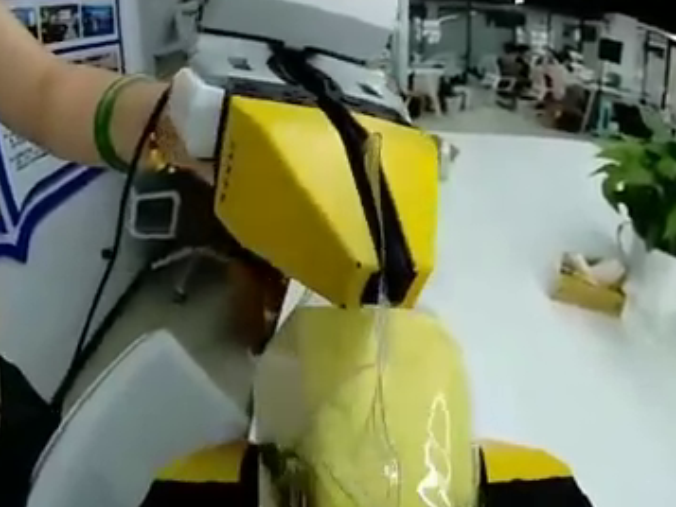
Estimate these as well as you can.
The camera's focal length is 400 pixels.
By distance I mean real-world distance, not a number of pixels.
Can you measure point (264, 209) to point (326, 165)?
14 millimetres
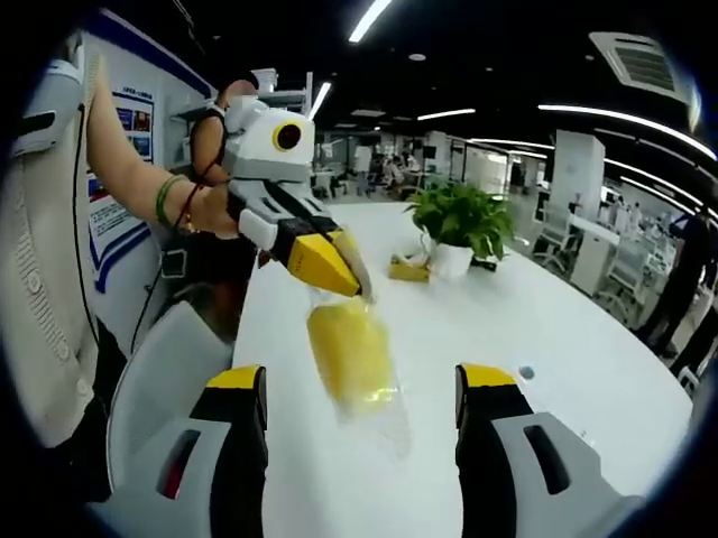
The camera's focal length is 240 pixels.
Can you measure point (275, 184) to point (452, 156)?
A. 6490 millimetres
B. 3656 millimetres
A.
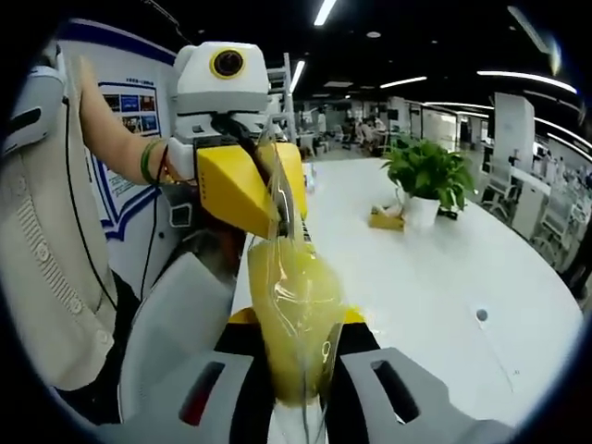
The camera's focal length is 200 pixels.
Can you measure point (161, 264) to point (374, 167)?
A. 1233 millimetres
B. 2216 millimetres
B.
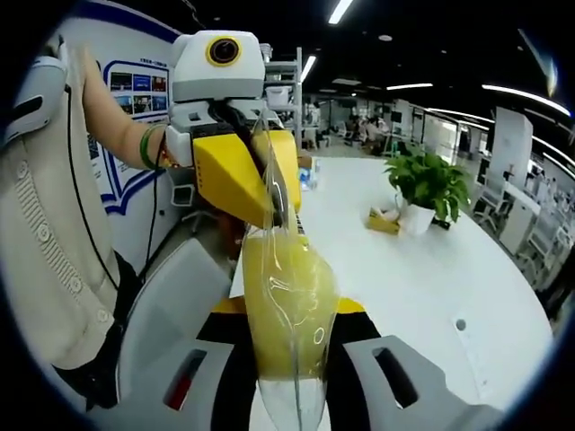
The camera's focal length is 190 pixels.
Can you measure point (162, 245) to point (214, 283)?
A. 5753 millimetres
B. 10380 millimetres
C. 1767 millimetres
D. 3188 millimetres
C.
